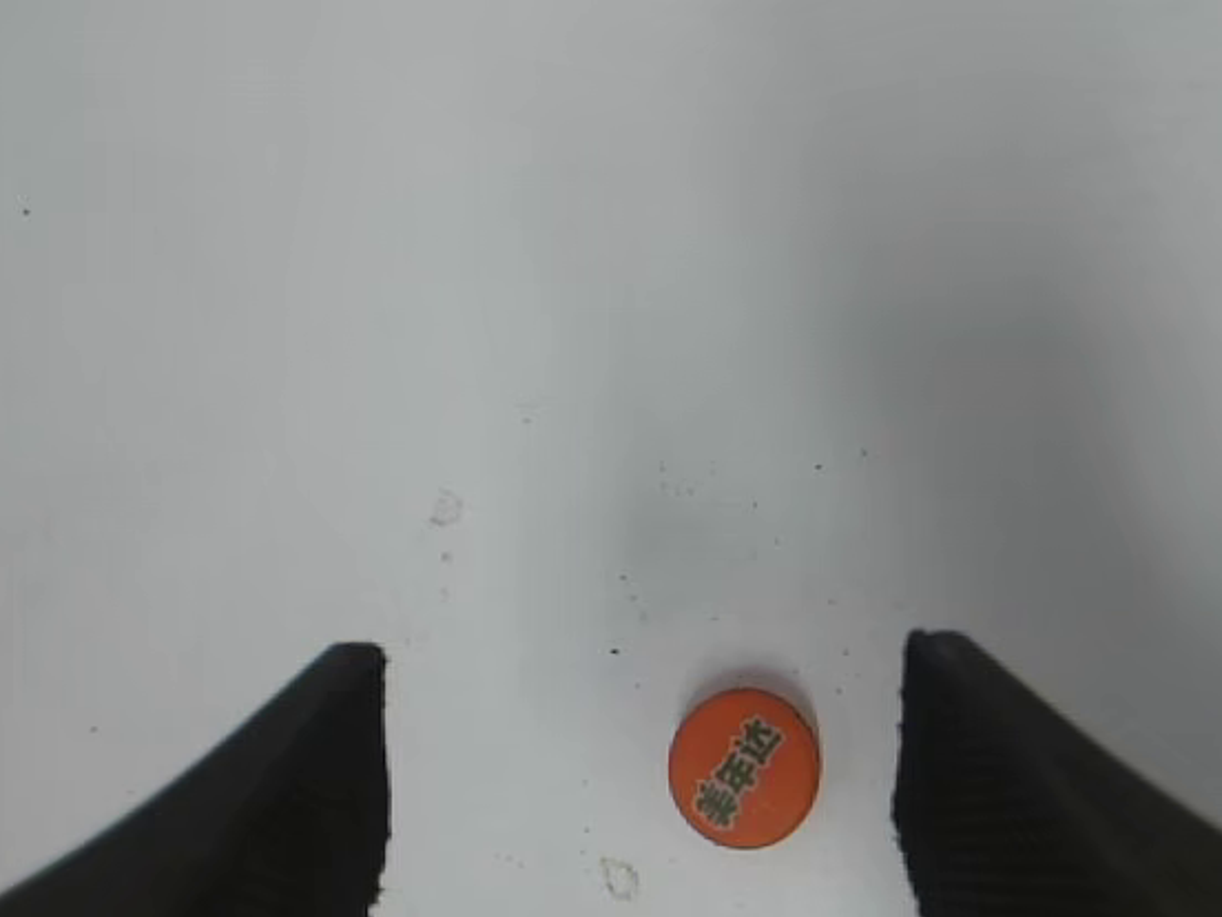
Input: Let's figure out how wide the orange cap at 742,751 is. I need it in centimetres.
Output: 2.7 cm
Input: how far away is the orange cap at 742,751 from the camera in this shot
1) 9.3 cm 2) 19.8 cm 3) 89.9 cm 4) 42.2 cm
Output: 2)
